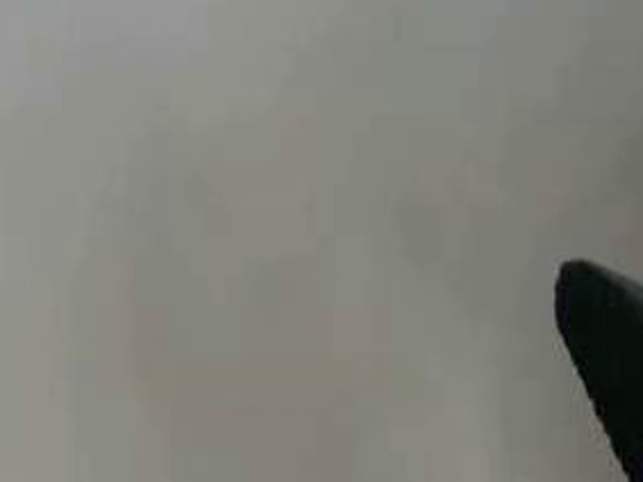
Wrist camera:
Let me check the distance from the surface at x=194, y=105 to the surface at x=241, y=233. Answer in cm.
6.4 cm
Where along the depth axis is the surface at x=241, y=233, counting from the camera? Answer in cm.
43.9 cm
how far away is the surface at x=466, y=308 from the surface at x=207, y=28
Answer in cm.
21.2 cm
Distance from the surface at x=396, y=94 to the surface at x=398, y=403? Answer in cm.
15.1 cm
